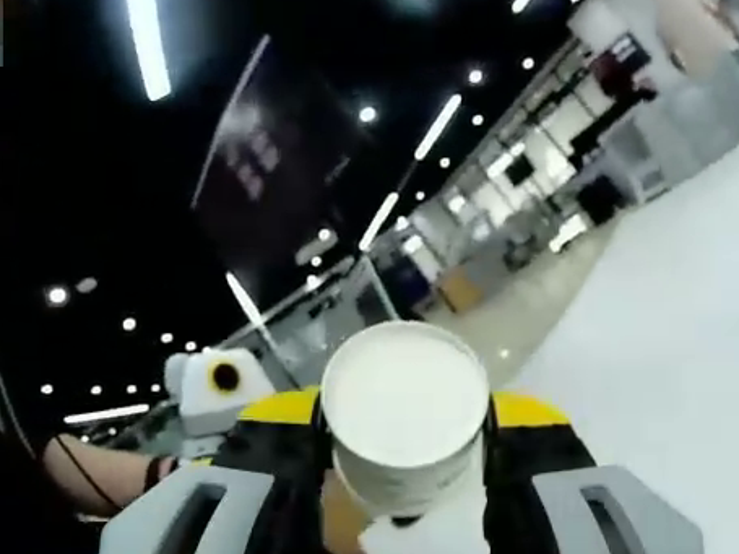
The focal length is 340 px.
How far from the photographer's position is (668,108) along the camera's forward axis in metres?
0.643

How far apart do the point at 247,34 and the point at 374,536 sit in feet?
8.727

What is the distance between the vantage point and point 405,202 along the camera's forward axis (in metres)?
6.250

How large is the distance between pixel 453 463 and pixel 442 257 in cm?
595.4

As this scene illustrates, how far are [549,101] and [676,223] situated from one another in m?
5.533

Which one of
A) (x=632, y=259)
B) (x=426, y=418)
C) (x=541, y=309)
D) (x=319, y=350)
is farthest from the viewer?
(x=319, y=350)

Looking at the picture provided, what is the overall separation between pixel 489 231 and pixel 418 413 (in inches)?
231.30

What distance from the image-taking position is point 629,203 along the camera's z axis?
3184mm

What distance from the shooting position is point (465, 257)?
5684 millimetres

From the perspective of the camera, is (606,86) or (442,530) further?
(606,86)

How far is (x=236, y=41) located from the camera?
1.846 meters

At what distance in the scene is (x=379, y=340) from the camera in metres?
0.111

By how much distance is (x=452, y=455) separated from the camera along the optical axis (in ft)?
0.275

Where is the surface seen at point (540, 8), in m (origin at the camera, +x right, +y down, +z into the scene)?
(2.173, -3.471, 3.065)

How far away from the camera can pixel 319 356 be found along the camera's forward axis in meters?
6.402

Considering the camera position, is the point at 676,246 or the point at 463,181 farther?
the point at 463,181

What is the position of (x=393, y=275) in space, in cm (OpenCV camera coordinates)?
(44.8, -2.8, 634.7)

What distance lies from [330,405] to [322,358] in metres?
6.536

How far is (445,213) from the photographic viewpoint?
583.6 centimetres

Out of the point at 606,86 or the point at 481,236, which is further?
the point at 481,236

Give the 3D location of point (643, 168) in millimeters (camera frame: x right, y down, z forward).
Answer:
(1664, -625, 1529)

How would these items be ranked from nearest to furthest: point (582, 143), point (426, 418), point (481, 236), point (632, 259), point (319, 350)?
point (426, 418) < point (632, 259) < point (582, 143) < point (481, 236) < point (319, 350)

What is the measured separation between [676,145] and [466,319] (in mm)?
4926
